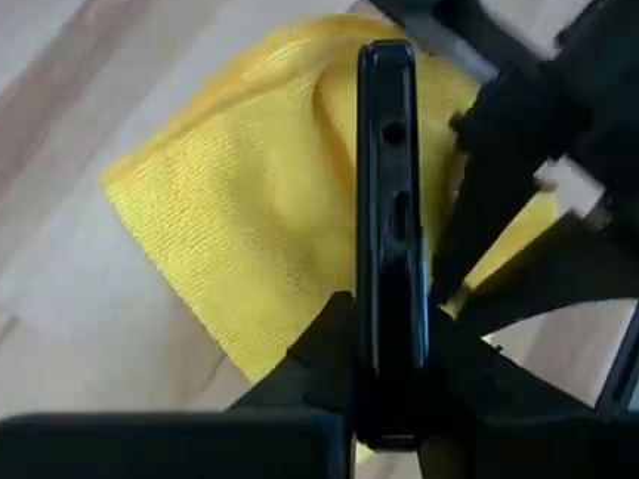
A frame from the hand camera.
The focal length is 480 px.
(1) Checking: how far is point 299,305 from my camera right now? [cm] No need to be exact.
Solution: 13cm
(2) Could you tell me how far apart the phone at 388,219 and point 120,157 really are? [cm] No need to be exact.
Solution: 15cm
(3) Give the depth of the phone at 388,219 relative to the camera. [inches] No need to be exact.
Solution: 3in
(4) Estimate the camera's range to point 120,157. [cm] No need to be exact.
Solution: 20cm
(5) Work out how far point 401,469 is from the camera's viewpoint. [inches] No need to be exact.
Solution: 8in
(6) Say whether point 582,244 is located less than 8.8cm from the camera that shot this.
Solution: no
